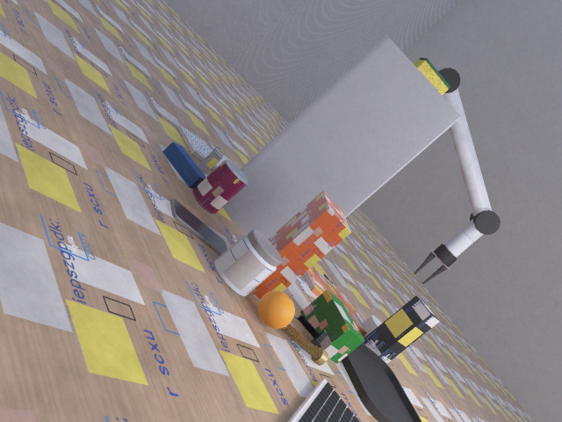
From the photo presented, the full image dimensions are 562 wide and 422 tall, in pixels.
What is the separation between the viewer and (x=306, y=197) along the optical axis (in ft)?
4.809

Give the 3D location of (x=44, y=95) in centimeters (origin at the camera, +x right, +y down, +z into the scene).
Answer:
(-41.2, -20.1, 106.4)

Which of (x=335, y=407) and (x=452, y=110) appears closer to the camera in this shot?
(x=335, y=407)

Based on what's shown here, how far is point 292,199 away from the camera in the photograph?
1472 millimetres

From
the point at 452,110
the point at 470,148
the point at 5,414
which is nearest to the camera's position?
the point at 5,414

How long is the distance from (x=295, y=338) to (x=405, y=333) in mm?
556

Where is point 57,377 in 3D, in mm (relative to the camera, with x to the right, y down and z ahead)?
(-207, 154, 565)

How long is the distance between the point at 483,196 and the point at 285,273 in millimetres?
960

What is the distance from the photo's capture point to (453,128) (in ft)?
6.212

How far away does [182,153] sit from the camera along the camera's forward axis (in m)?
1.408

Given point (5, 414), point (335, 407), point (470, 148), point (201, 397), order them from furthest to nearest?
point (470, 148) > point (335, 407) > point (201, 397) > point (5, 414)

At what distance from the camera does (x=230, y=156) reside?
2092 millimetres

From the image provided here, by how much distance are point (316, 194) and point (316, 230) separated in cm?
29.8

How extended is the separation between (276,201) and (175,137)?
1.160 ft

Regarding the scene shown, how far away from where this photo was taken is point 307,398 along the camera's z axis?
100.5 centimetres

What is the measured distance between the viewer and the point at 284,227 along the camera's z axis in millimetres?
1319

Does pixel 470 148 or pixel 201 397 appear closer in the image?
pixel 201 397

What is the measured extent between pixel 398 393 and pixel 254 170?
26.85 inches

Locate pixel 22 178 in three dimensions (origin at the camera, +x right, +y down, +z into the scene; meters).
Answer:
(-0.332, -0.041, 0.784)

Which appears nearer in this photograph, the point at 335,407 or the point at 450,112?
the point at 335,407

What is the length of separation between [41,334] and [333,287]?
50.83 inches

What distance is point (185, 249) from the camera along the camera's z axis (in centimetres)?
108.3

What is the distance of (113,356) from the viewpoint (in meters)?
0.664
